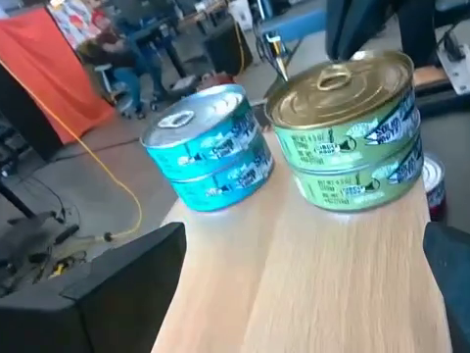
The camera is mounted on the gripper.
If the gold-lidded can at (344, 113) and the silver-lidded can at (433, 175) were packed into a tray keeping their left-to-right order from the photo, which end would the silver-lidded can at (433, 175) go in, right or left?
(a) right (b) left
a
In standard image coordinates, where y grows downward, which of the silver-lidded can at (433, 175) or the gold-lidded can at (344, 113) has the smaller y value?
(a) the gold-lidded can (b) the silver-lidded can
a
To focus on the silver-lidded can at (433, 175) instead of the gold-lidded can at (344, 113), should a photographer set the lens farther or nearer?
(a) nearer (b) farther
b
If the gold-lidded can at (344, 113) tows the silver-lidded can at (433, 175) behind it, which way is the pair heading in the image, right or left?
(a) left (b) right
a
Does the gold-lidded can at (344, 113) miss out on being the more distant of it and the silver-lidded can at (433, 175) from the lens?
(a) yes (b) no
a
